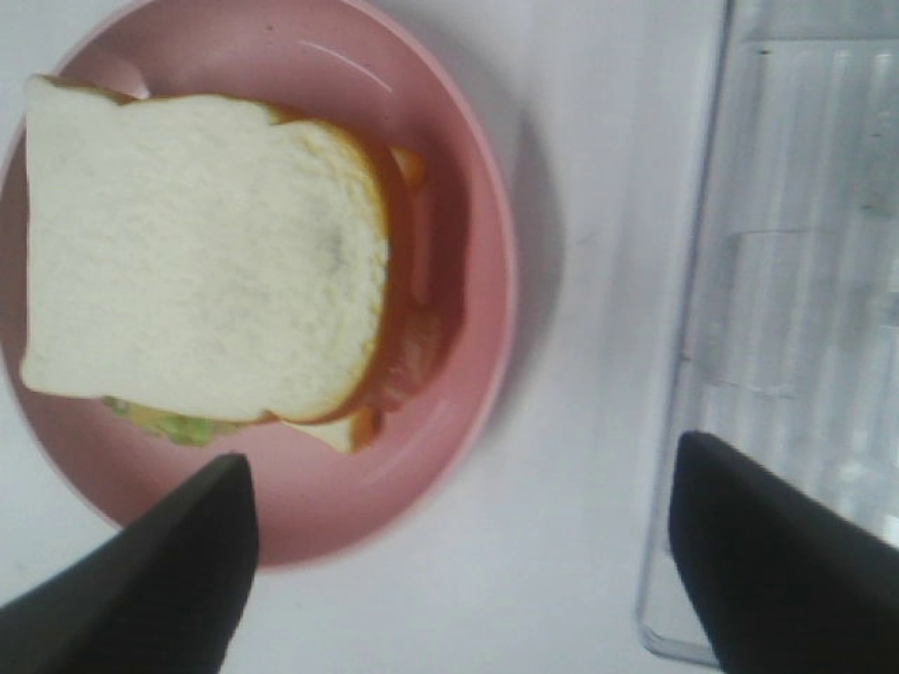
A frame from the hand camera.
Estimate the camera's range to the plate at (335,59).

About 9.7 inches.

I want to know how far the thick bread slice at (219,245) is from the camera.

About 8.5 inches.

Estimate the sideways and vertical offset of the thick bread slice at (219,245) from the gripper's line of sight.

2.7 inches left and 0.6 inches up, then it's aligned.

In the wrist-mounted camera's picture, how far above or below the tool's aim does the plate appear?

Nudge it 2.6 inches up.

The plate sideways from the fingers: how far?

Roughly 1.5 inches left.

